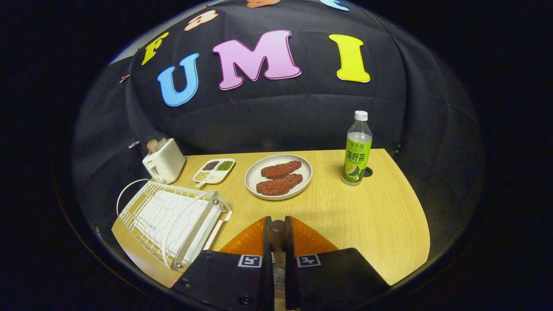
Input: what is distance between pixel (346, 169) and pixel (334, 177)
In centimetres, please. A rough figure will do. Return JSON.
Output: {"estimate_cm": 6}
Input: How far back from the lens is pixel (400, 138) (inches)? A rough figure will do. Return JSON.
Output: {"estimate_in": 22}
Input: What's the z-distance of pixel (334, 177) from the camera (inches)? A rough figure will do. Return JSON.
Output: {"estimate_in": 14}
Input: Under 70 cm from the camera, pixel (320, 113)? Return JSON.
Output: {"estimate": true}
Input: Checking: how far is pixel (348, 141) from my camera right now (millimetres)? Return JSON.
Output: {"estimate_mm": 286}
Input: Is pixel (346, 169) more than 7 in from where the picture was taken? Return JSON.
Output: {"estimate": true}
